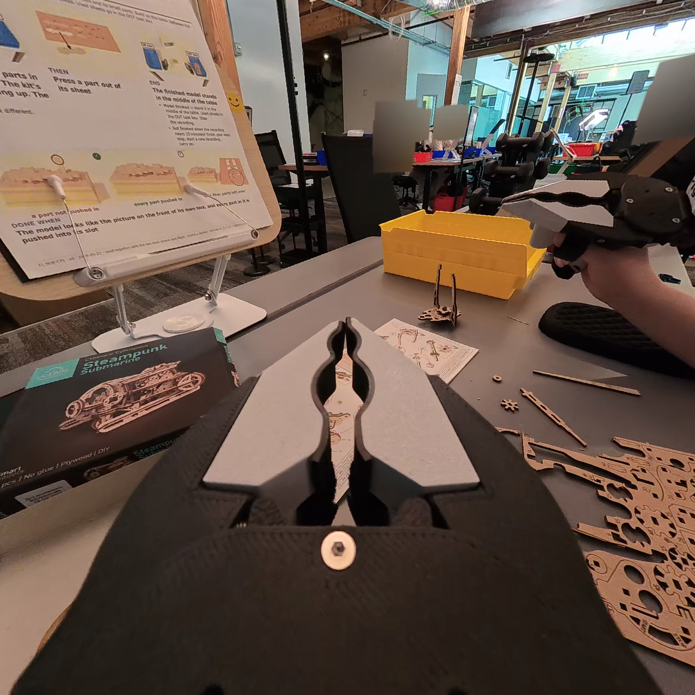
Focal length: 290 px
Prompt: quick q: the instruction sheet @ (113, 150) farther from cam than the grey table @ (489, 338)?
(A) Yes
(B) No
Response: B

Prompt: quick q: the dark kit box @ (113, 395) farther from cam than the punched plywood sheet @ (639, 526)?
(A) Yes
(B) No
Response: A

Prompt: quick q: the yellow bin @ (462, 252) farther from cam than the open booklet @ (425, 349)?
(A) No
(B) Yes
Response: B

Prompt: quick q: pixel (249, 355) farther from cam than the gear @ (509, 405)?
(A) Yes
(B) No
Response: A

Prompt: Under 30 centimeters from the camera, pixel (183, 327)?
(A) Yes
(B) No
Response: B

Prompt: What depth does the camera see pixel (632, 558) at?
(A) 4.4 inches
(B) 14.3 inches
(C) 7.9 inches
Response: C

